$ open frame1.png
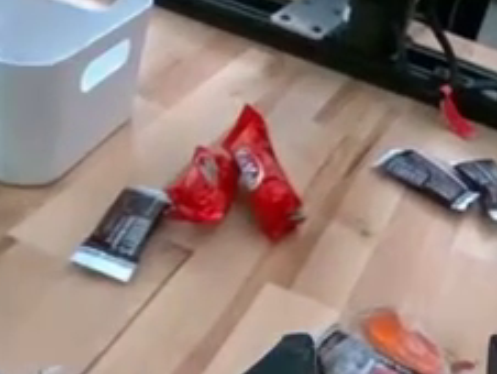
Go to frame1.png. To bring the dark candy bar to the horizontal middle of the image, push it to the right.
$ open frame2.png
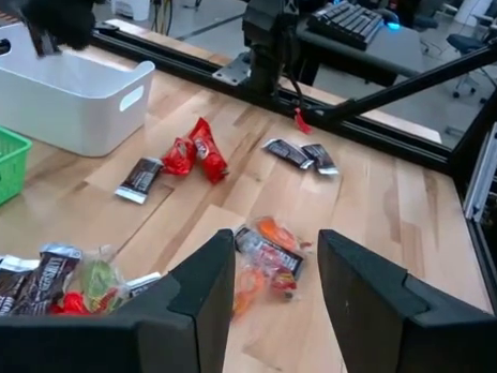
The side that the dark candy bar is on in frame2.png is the left.
